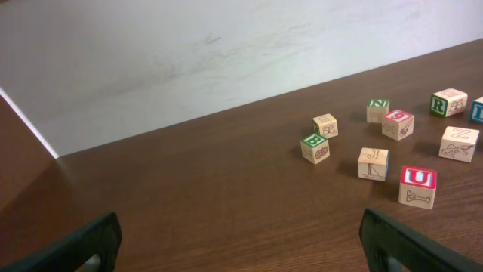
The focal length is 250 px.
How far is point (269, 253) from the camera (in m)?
0.27
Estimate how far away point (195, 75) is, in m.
0.58
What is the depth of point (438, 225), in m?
0.24
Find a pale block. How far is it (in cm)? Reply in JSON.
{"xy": [460, 138], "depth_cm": 28.8}
